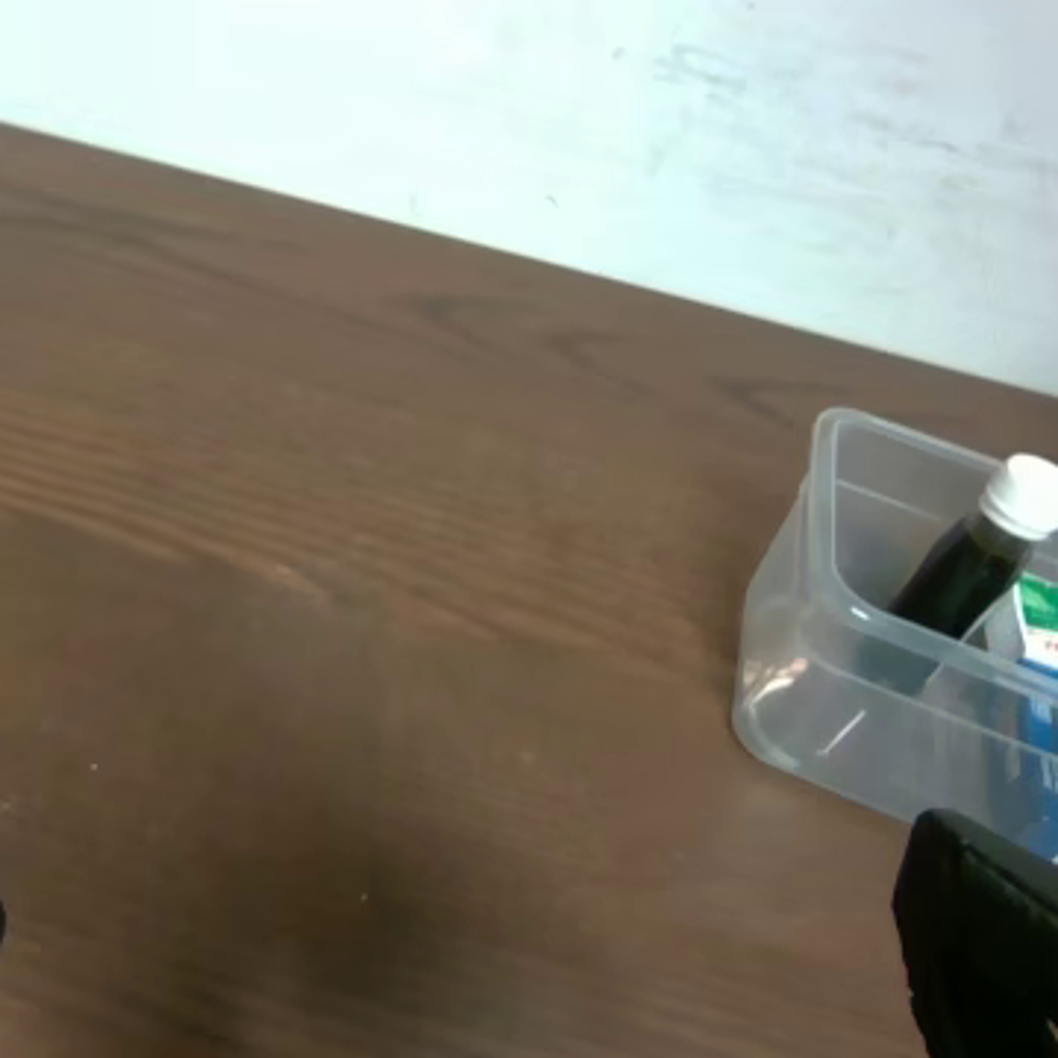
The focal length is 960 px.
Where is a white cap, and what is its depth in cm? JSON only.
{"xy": [1035, 495], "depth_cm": 35.9}
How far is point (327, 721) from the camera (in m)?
0.362
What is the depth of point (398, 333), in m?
0.562
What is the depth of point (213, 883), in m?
0.308
